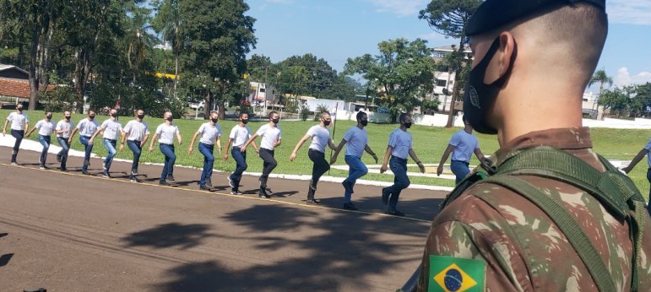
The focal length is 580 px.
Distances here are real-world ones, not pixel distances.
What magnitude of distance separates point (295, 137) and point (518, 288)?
124 ft

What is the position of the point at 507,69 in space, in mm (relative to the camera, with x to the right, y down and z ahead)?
(478, -200, 1532)

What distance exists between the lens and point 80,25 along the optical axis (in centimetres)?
5113

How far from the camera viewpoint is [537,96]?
152 centimetres

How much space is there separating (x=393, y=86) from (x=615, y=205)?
70.7 m

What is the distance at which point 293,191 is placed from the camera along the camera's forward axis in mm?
14542

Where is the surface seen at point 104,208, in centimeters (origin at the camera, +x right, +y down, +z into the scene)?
(-420, 120, 1093)

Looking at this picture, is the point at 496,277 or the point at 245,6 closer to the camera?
the point at 496,277

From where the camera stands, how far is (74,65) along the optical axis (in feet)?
201

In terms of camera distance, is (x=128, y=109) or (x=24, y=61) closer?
(x=128, y=109)

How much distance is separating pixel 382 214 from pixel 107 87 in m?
48.3

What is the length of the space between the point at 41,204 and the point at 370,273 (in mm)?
7094

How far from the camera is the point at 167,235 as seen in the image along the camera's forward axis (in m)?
8.96

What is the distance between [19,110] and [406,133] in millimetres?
13054

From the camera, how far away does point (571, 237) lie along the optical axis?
1284mm

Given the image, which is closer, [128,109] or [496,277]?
[496,277]

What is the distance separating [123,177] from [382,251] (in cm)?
988

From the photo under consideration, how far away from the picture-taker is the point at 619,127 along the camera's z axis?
58164 mm

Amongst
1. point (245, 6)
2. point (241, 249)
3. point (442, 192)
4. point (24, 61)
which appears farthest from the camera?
point (24, 61)

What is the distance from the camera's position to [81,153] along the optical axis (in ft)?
74.6

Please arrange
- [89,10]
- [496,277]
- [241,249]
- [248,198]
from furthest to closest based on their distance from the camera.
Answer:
1. [89,10]
2. [248,198]
3. [241,249]
4. [496,277]

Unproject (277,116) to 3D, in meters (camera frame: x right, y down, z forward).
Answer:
(-1.15, -0.69, 13.82)

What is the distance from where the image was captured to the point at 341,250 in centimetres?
846
